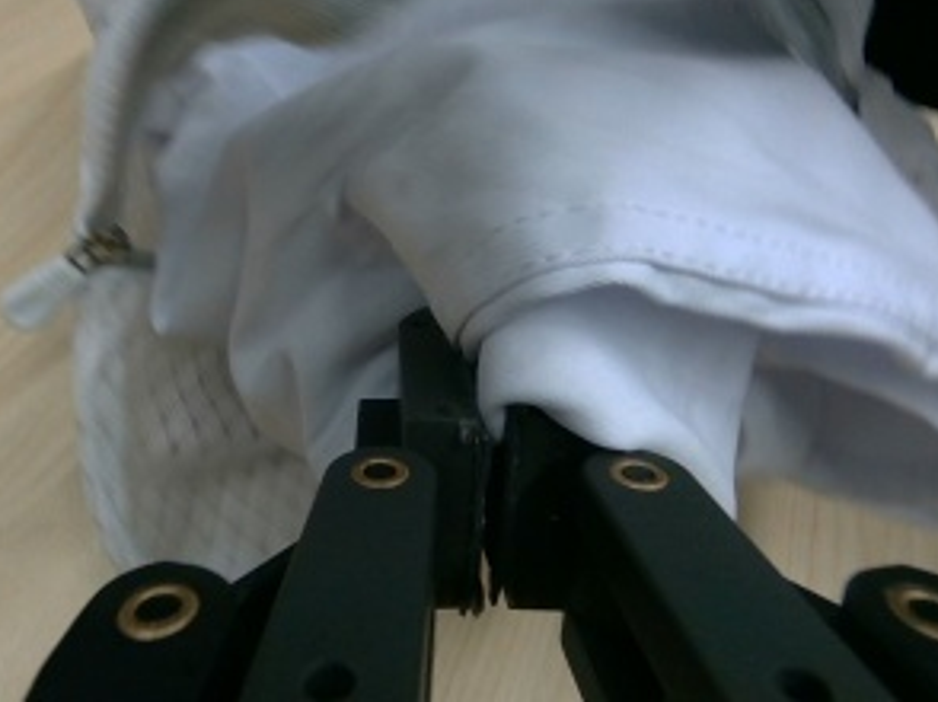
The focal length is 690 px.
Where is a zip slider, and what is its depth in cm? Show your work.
Pixel: (36, 295)
Edges: (7, 320), (125, 233)
Apparent size = √((125 − 7)² + (320 − 233)²) = 147 px
Actual size ≈ 3.9 cm
Distance from the camera = focal length × actual size / apparent size = 690 × 3.9 / 147 = 18.3 cm
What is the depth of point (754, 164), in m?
0.094
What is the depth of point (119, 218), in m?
0.189
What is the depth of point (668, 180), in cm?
8.9
